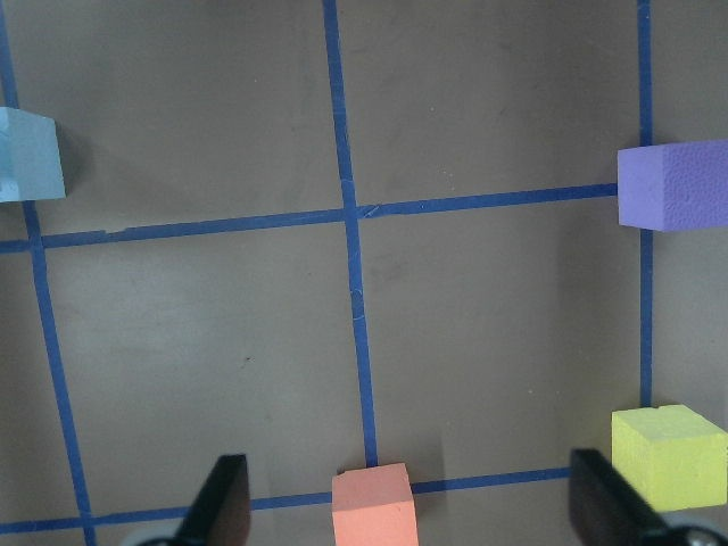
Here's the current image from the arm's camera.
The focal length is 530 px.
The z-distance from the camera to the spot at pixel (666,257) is 43cm.
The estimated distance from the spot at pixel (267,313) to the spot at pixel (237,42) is 21cm.
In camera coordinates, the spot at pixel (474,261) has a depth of 43cm.
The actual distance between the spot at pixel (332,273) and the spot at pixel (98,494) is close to 27cm.
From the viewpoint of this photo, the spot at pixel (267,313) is 43cm away.
